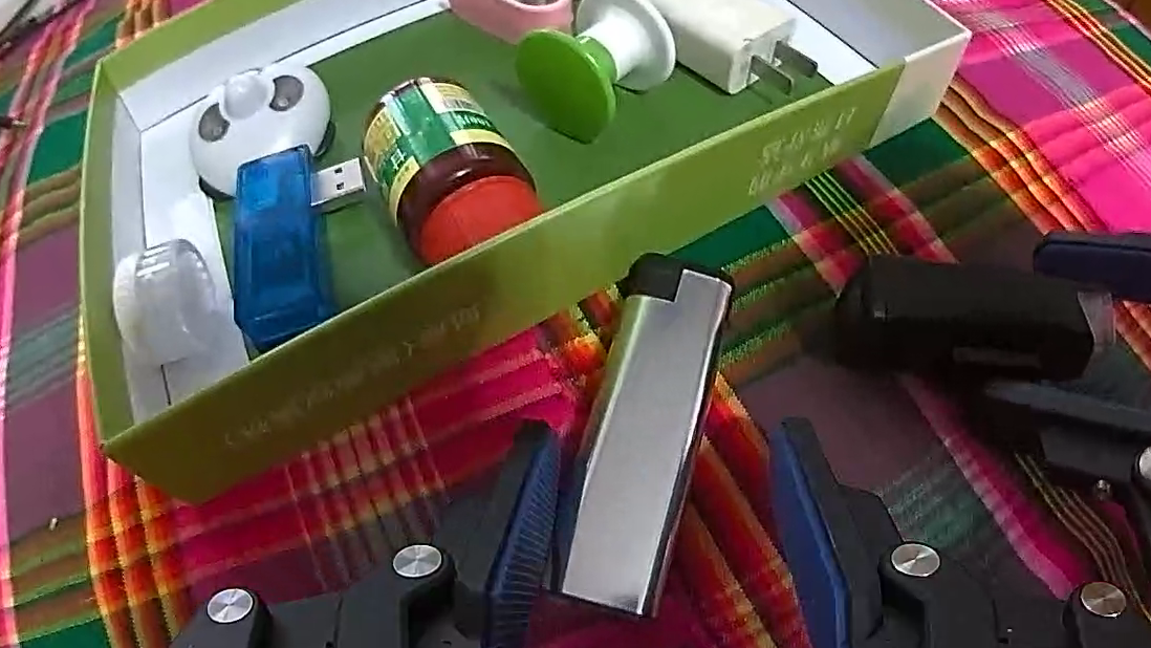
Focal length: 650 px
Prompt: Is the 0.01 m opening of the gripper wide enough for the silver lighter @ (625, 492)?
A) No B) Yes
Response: A

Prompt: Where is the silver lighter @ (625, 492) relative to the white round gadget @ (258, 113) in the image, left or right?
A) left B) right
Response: B

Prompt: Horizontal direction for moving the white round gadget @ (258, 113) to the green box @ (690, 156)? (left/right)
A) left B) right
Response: B

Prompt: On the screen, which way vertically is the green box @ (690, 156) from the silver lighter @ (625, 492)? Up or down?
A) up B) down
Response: A

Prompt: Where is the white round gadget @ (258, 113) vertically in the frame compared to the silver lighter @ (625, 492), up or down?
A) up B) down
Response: A

